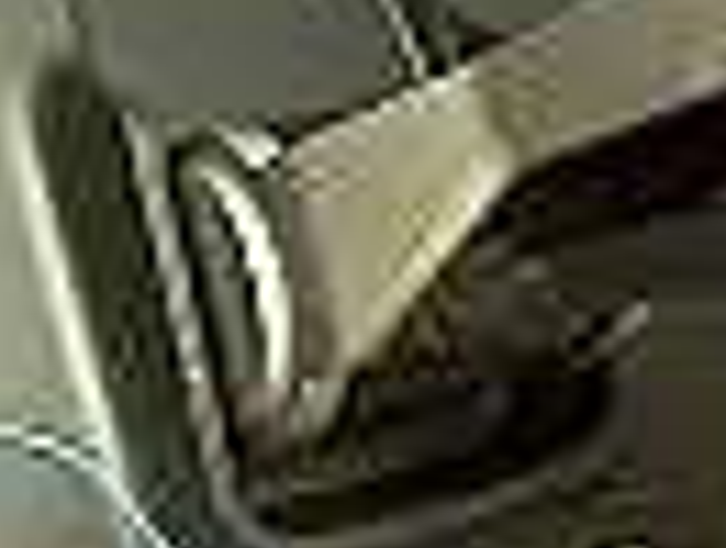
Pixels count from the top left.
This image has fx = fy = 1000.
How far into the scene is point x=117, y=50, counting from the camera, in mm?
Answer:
470mm
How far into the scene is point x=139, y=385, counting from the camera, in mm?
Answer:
387mm
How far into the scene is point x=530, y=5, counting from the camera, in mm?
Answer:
560mm
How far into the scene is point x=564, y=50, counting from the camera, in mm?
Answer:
265mm
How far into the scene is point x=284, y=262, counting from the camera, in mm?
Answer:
343mm
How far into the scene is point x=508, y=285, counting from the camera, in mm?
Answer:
298mm
